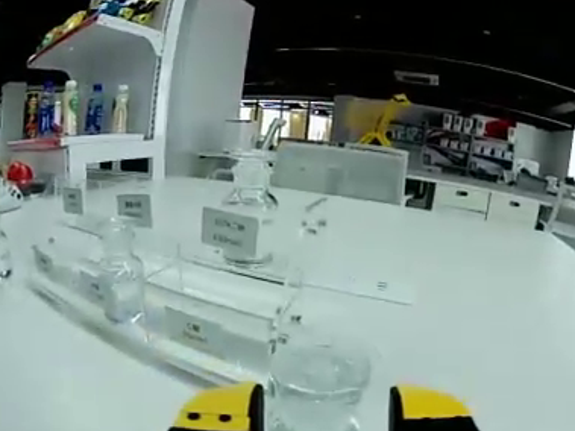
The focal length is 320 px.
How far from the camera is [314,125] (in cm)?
540.0

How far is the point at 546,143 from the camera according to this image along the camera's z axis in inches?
160.39

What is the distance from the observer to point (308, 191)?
3.578 ft

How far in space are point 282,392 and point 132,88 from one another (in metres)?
1.196

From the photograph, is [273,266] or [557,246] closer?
[273,266]

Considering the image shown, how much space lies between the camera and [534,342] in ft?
0.797

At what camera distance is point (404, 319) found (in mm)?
302

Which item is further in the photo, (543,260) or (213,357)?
(543,260)

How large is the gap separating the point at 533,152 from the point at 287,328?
5.915 meters

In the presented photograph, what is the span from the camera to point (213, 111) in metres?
3.145

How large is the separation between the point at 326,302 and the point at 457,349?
0.481 ft

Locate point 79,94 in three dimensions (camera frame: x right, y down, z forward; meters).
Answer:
(-0.891, -0.511, 1.074)

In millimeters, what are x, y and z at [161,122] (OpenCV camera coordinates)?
(-454, -332, 1049)

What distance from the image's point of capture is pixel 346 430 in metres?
0.105

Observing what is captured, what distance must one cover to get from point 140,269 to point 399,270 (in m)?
0.339

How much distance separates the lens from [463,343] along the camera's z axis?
0.836 feet

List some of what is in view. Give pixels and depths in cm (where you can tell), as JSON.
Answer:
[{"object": "small clear glass reagent bottle", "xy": [314, 418]}, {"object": "white table", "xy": [560, 369], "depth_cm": 19.2}, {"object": "clear acrylic reagent rack", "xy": [211, 308]}]
